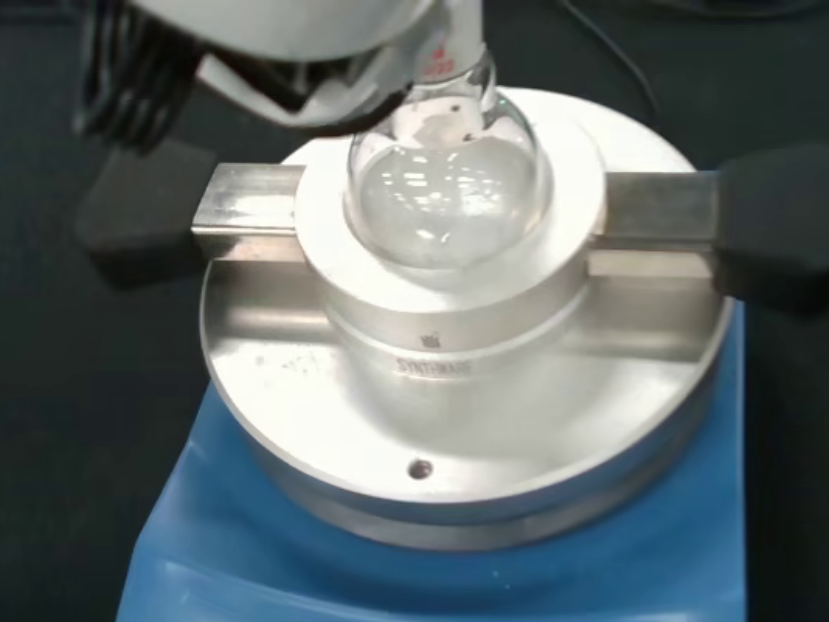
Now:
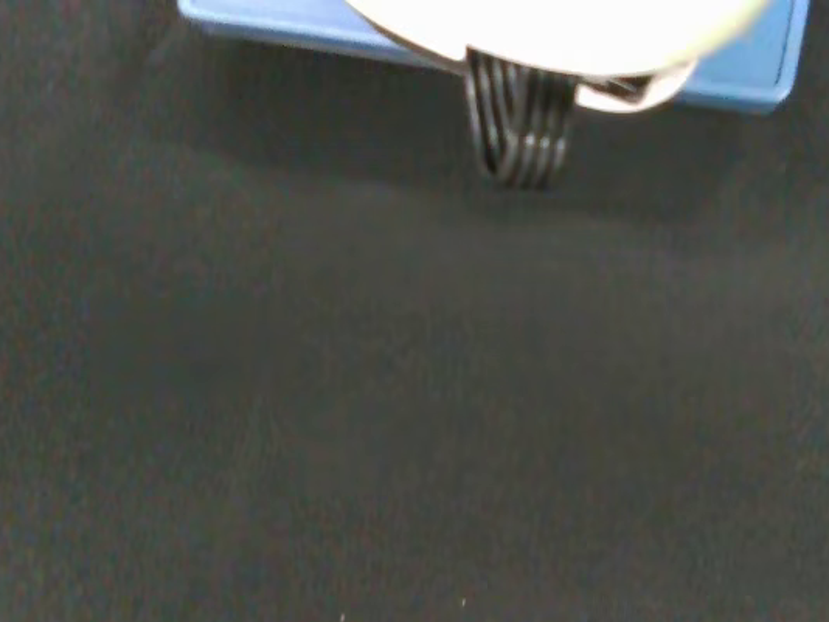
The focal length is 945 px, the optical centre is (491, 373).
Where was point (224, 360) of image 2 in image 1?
out of view
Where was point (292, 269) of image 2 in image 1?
out of view
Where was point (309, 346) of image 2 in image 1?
out of view
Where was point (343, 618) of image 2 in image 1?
out of view
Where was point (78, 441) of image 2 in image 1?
out of view
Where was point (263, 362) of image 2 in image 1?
out of view
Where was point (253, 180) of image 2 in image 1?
out of view
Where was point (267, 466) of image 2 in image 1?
out of view
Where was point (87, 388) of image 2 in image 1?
out of view
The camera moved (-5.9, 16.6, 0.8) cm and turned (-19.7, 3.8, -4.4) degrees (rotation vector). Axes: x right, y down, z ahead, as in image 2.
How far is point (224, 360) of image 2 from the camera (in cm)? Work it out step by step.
In image 1: out of view, so can't triangulate
Depth by eye ≈ 25.2 cm
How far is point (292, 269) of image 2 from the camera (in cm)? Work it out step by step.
In image 1: out of view, so can't triangulate
Depth by eye ≈ 25.9 cm
